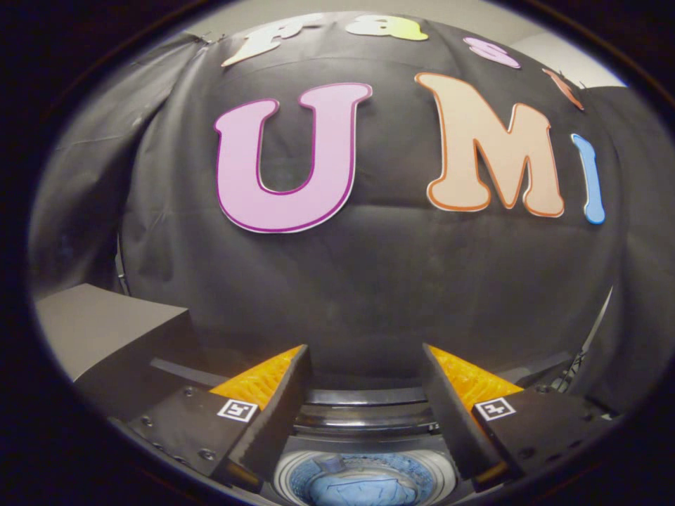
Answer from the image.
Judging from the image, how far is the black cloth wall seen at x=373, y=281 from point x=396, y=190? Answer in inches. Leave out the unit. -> 6.5
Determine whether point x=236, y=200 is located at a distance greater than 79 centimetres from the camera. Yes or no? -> No.
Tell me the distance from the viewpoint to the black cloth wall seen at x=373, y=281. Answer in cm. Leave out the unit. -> 35.3
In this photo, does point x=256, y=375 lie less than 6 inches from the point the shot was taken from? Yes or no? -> Yes.
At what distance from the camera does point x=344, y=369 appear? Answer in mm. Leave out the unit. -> 382
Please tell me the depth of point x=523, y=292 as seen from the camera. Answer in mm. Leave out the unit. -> 328
